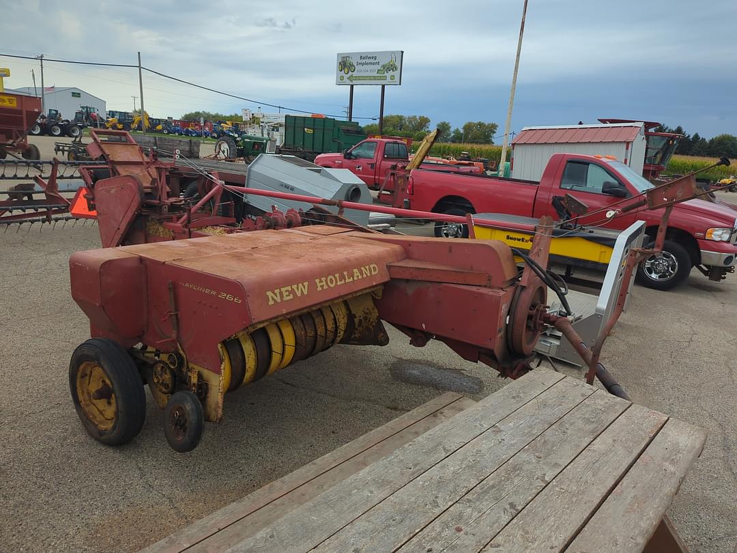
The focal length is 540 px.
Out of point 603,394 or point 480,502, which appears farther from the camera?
point 603,394

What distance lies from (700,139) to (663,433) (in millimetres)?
62421

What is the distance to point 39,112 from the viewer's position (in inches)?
656

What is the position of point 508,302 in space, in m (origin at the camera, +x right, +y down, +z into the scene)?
(0.81, 0.15, 3.13)

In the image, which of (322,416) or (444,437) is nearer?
(444,437)

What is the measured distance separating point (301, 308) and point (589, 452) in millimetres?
1451

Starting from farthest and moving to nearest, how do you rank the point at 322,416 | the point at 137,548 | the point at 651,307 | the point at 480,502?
1. the point at 651,307
2. the point at 322,416
3. the point at 137,548
4. the point at 480,502

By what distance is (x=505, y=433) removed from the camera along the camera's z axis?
211 cm

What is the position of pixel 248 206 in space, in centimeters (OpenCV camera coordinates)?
(-165, -96, 739)

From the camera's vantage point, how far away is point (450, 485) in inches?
69.2

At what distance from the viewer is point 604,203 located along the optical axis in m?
8.08

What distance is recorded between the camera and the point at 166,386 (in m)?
2.98

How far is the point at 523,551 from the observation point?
151 centimetres

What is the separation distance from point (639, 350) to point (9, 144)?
58.9ft

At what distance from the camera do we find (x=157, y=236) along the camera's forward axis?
18.1ft

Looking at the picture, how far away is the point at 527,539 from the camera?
5.09 feet

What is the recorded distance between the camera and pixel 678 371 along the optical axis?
510 cm

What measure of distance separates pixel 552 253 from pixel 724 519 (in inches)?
201

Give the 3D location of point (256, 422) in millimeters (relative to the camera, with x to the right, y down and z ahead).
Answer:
(-754, 989, 3645)

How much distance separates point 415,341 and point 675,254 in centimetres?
639

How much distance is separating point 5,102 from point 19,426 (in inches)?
638

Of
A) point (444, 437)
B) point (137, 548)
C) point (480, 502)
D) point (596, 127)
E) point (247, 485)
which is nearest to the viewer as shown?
point (480, 502)

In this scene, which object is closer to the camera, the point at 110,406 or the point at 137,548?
the point at 137,548
